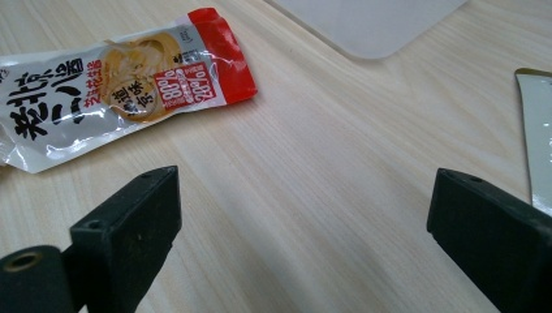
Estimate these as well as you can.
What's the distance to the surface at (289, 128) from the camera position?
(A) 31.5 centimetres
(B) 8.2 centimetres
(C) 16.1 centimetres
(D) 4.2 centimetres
(C)
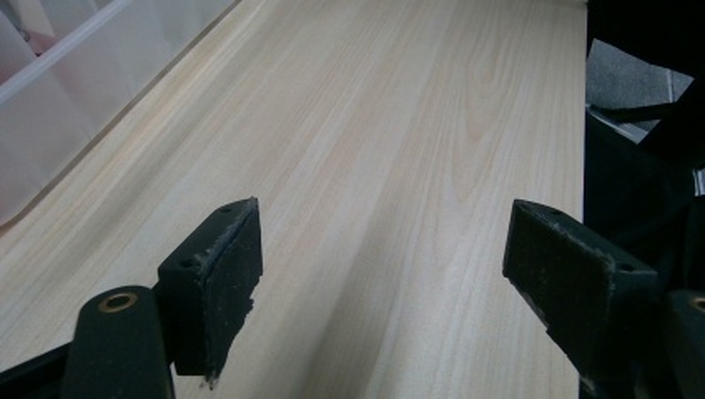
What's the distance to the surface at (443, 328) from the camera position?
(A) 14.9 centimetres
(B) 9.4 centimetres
(A)
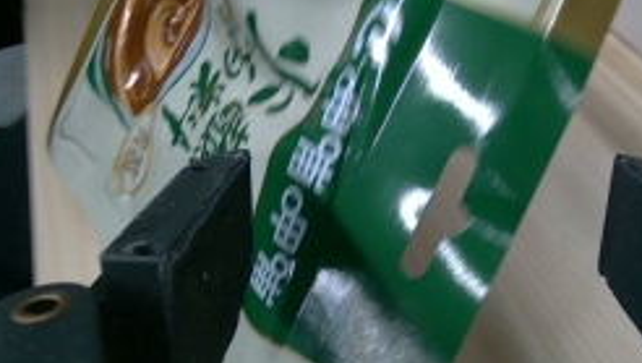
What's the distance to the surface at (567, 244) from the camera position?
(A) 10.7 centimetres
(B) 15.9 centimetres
(B)
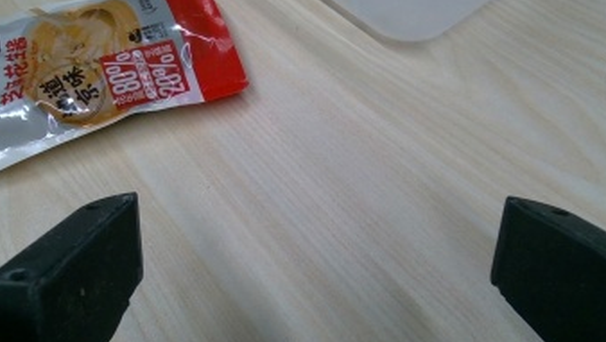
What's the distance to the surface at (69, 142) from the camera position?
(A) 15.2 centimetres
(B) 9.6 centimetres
(A)
